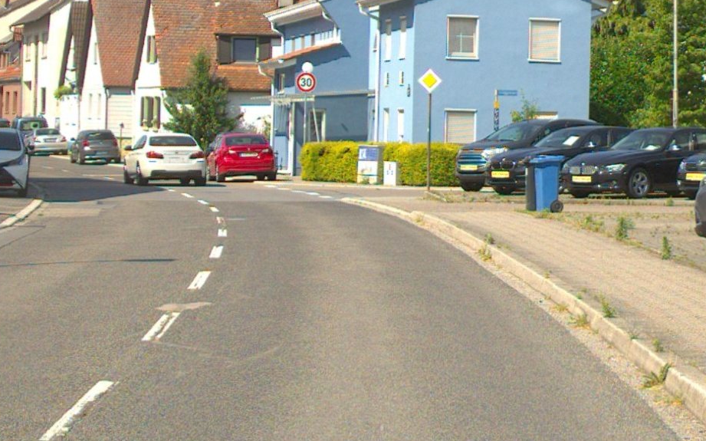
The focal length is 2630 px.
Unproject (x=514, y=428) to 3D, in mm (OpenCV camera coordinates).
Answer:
(810, 1034, 13175)

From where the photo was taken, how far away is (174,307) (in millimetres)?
21572

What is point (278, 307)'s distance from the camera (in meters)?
21.6

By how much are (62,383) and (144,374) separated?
74cm

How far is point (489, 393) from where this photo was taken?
1486cm

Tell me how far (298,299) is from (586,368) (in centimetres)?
661

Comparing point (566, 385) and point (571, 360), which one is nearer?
point (566, 385)

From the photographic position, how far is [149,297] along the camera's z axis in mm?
22557

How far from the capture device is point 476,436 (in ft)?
42.0

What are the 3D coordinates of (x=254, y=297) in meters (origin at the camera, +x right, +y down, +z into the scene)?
(-0.86, 0.66, 22.91)

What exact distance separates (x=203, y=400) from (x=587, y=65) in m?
64.9

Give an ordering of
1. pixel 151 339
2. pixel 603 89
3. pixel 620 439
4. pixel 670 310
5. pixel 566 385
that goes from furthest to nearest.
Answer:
pixel 603 89, pixel 670 310, pixel 151 339, pixel 566 385, pixel 620 439

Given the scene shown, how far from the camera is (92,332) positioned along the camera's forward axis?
1919 centimetres

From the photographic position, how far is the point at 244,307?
2169cm

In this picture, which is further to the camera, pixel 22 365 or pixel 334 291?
pixel 334 291

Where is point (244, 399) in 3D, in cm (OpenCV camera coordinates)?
(-60, 98, 1454)

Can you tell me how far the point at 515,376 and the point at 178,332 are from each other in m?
3.84

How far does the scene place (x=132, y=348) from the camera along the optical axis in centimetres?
1753

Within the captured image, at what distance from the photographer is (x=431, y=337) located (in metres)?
18.5

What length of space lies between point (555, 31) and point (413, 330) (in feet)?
196

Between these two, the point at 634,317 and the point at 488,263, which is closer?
the point at 634,317

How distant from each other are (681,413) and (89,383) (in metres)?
3.62

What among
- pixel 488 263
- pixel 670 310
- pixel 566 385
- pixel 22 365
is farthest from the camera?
pixel 488 263
